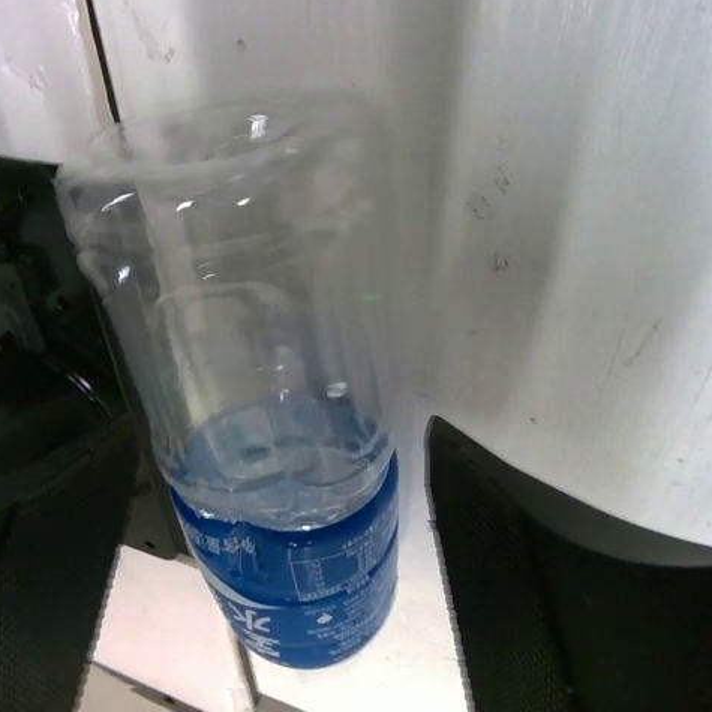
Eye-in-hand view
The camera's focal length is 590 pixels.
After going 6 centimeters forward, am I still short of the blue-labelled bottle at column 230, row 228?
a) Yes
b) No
b)
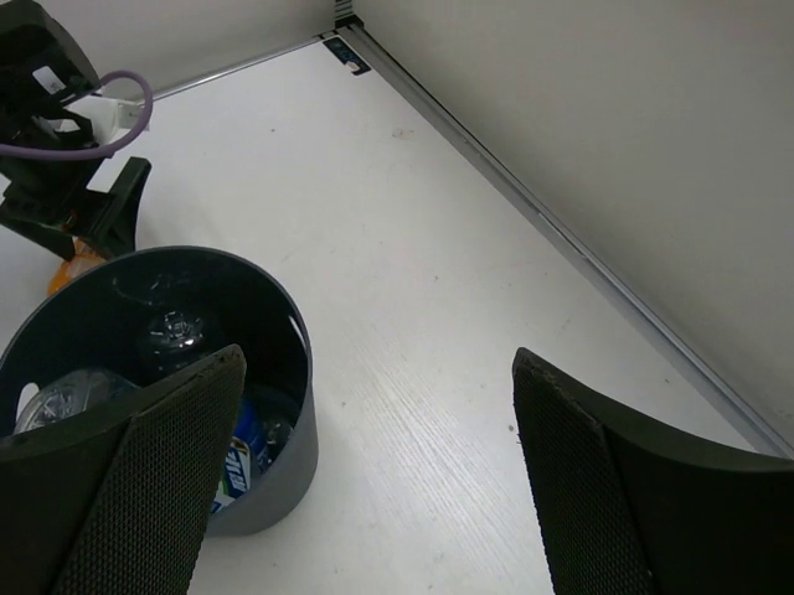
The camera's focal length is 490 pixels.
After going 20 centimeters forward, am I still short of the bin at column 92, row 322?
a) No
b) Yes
a)
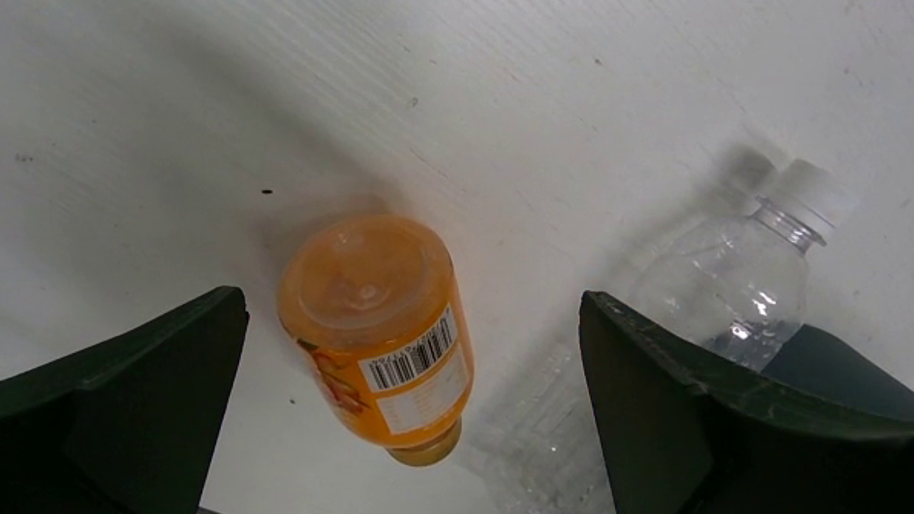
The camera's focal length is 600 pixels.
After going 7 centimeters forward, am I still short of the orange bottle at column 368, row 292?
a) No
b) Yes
a)
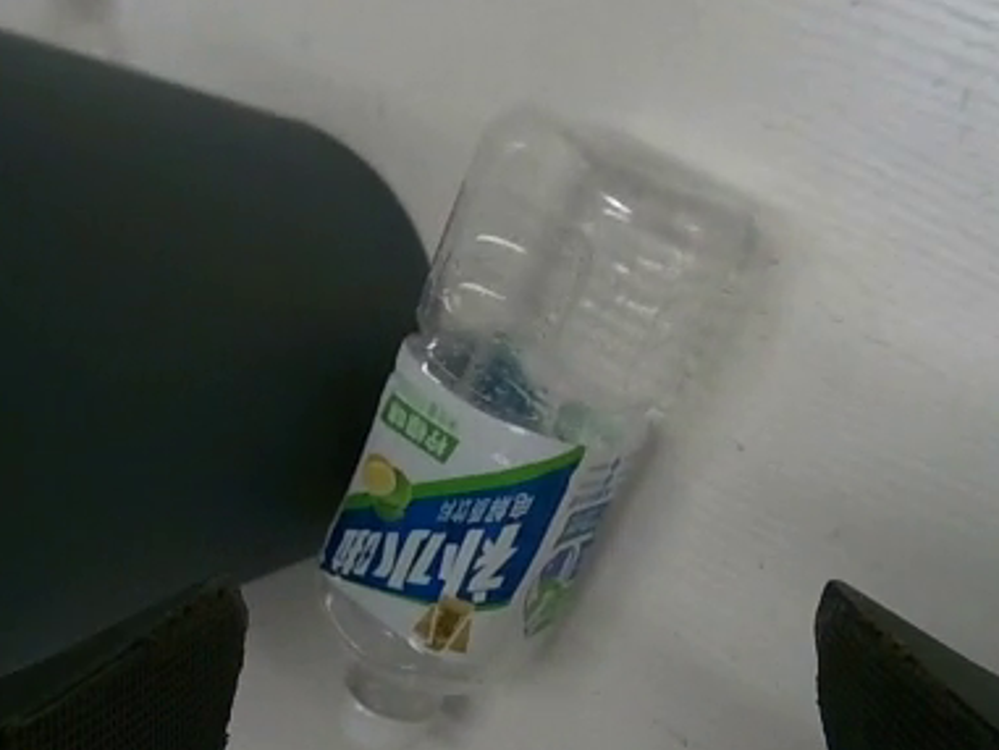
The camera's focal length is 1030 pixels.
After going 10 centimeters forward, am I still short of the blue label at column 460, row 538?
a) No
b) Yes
a)
